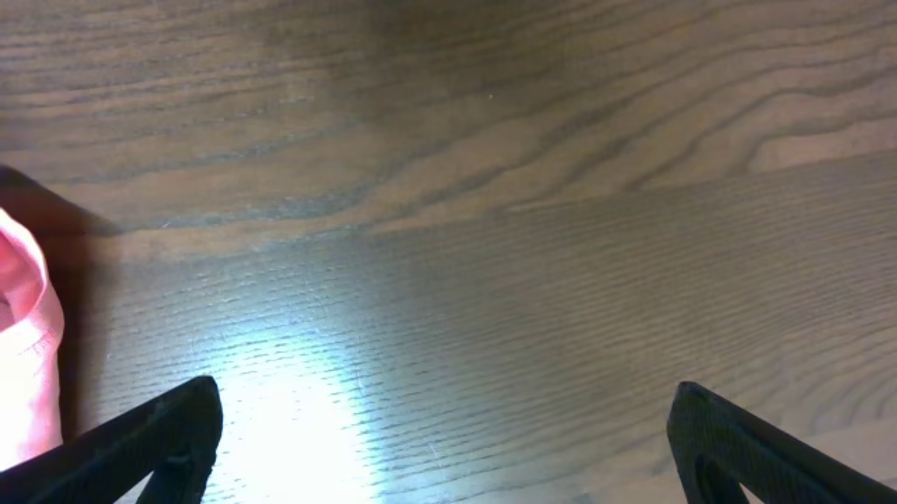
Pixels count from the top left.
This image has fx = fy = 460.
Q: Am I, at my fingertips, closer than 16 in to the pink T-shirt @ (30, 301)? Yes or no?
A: yes
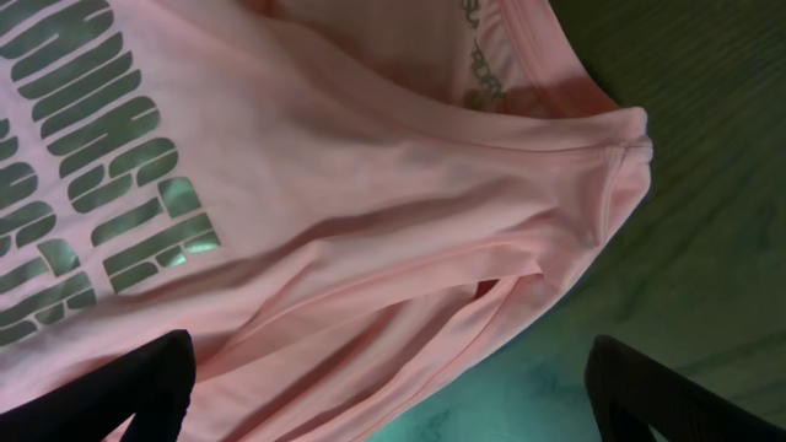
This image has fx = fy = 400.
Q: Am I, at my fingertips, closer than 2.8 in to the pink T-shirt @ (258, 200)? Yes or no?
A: no
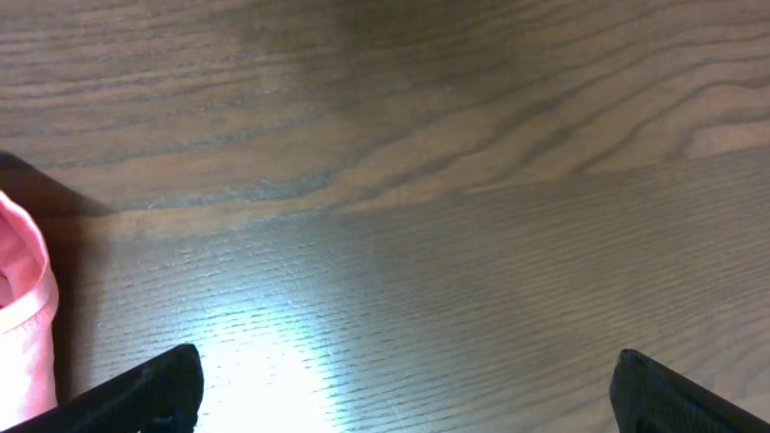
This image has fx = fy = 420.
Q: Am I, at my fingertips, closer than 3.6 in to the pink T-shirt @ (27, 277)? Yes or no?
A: no
